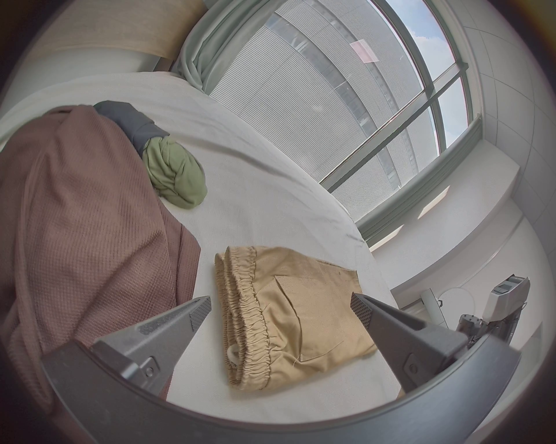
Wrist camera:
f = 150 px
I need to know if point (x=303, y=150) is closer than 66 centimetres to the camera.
No
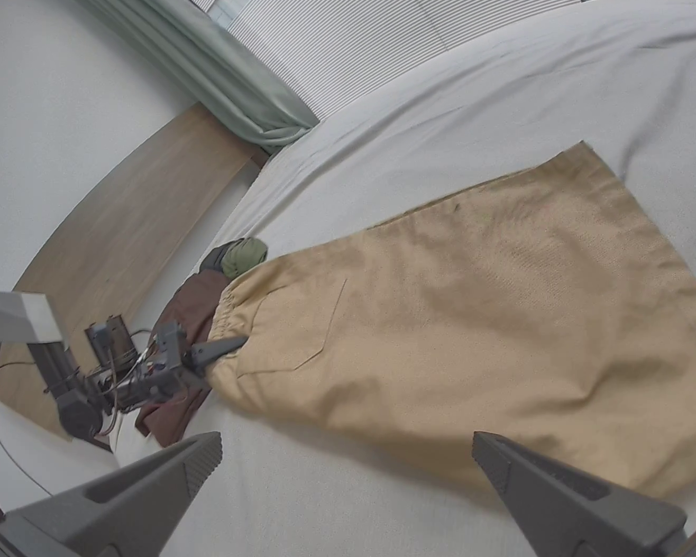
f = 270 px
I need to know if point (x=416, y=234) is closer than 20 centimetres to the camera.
No
